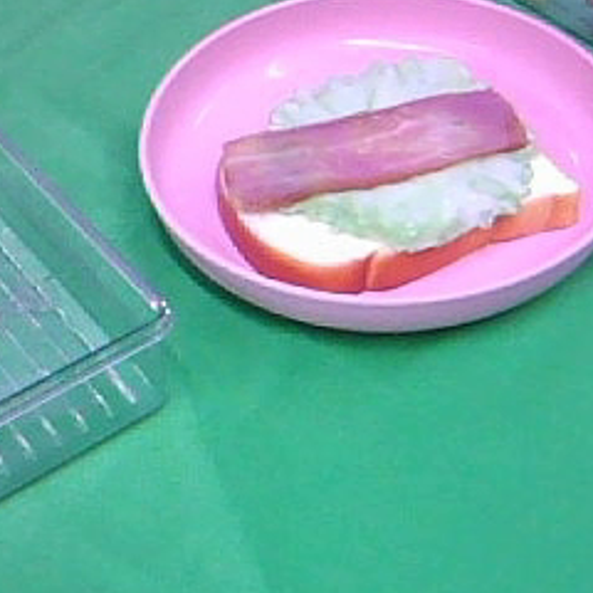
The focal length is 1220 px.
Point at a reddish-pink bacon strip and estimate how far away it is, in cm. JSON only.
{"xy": [366, 149], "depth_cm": 51.1}
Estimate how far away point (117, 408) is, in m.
0.446
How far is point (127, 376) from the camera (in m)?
0.438
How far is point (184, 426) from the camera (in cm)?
45.8
